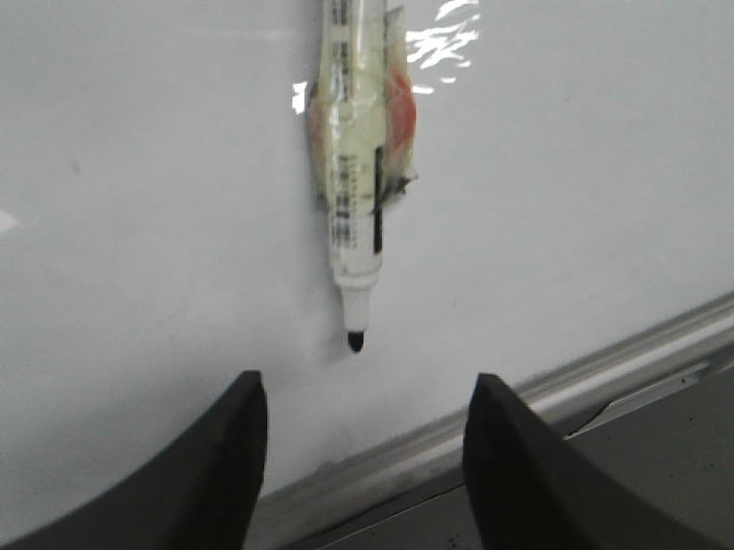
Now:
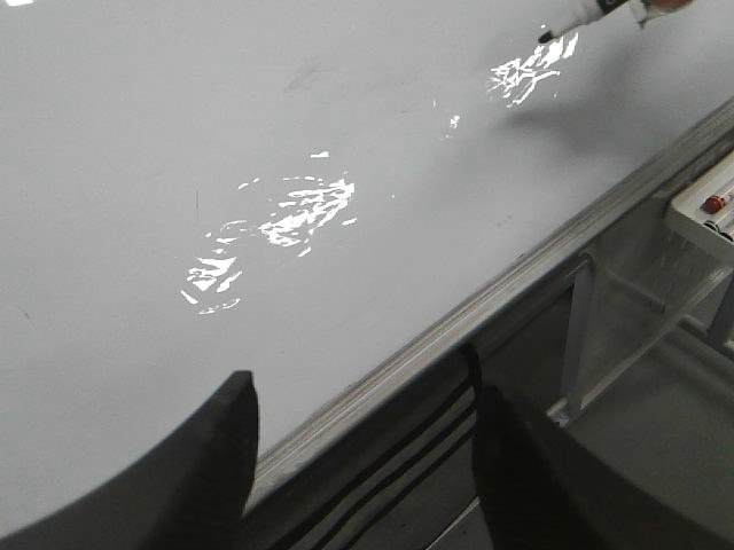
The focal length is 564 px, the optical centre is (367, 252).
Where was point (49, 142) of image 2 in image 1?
out of view
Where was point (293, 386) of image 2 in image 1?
[446, 358]
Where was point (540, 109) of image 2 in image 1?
out of view
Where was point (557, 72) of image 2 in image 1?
out of view
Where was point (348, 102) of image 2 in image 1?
out of view
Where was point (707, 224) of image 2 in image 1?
out of view
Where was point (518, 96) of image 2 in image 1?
out of view
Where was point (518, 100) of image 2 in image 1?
out of view
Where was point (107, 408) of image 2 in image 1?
[175, 340]
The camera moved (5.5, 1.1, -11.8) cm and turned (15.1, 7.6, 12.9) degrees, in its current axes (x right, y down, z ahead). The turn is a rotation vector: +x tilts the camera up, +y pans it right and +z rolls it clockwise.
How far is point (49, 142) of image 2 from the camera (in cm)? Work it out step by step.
Match in image 1: out of view, so can't triangulate
Depth ≈ 25.7 cm
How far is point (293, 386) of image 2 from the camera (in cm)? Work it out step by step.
Match in image 1: (446, 358)
Lens distortion: small
Corrected for the turn = (446, 358) rotated by (-15.1, -7.6, -12.9) degrees = (415, 506)
Shift in x = 415 − 293 = 122 px
Pixels from centre = 415 − 367 = 48 px
Depth = (focal length × move right − pixels from centre × move ahead) / shift = (564 × 5.5 − 48 × (-11.8)) / 122 = (3102 − (-566.4)) / 122 = 3668.4 / 122 = 30.1 cm
